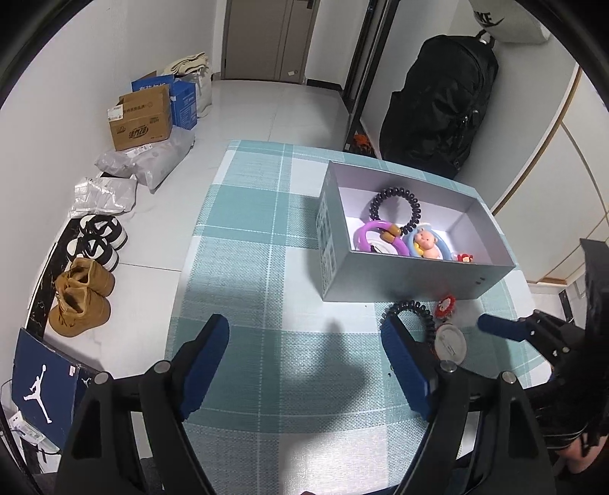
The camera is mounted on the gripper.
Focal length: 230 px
From where the camera is, is the point at (193,390) the more distant one compared to the point at (249,291)? (yes/no)
Answer: no
need distance the point at (273,103) to the point at (307,190)
[centimeters]
Answer: Looks like 162.4cm.
Quick one: depth of the point at (261,281), in centimeters?
Answer: I'd say 17.7cm.
10cm — is the point at (307,190) closer than that to the camera? (yes/no)
Answer: no
What's the distance from my viewpoint to the point at (273,103), in centimeters?
Answer: Around 144.4cm.
Guess how far the point at (336,392) is from the lens. [centimeters]
Answer: It's roughly 13.9cm from the lens.
